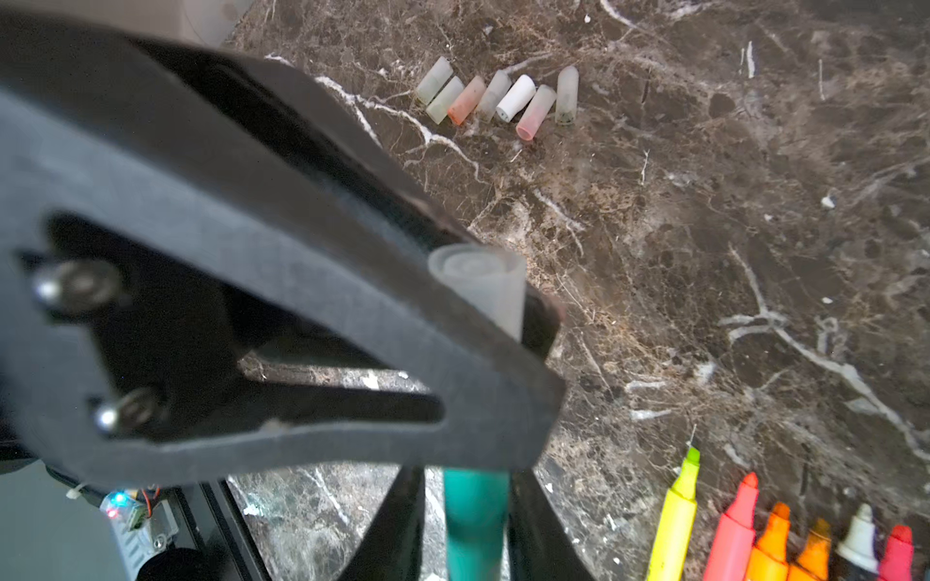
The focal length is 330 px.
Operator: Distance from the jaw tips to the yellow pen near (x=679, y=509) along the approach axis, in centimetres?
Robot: roughly 5.1cm
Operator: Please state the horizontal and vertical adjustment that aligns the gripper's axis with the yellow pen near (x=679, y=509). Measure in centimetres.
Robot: 12.1cm to the right, then 9.8cm down
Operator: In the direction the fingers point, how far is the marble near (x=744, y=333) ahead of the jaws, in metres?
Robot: roughly 0.105m
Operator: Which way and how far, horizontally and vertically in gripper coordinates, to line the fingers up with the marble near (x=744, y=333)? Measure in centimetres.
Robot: 17.1cm to the right, then 2.4cm down
